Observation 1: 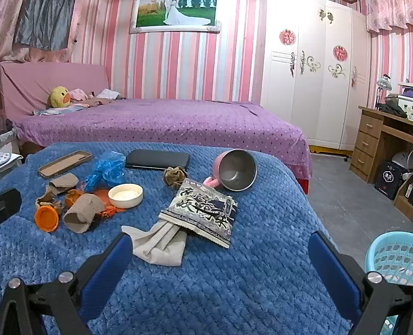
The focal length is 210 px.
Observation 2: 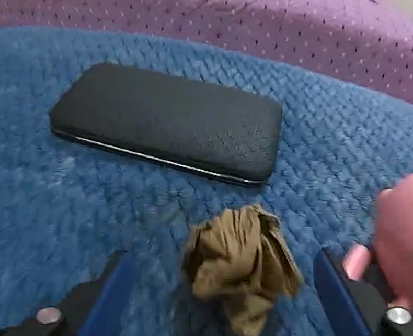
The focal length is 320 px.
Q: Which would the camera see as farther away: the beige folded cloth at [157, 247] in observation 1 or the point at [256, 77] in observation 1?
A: The point at [256, 77] in observation 1
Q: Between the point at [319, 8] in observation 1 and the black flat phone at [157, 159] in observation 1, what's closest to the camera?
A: The black flat phone at [157, 159] in observation 1
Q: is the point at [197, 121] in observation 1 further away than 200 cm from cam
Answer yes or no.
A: No
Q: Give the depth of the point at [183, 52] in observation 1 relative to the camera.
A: 273.0 cm
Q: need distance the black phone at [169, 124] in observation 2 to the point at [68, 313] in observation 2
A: 14.6 cm
